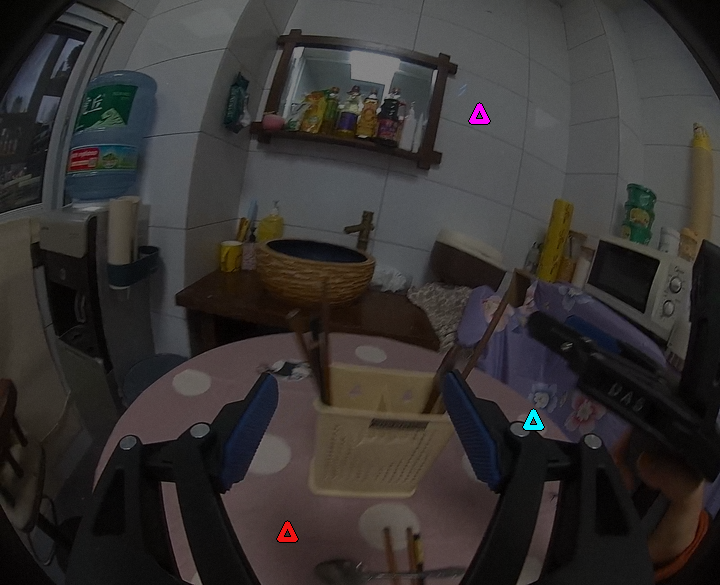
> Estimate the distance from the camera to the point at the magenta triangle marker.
914 mm
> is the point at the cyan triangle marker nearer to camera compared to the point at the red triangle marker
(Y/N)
N
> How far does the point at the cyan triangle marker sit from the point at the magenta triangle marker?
1174 mm
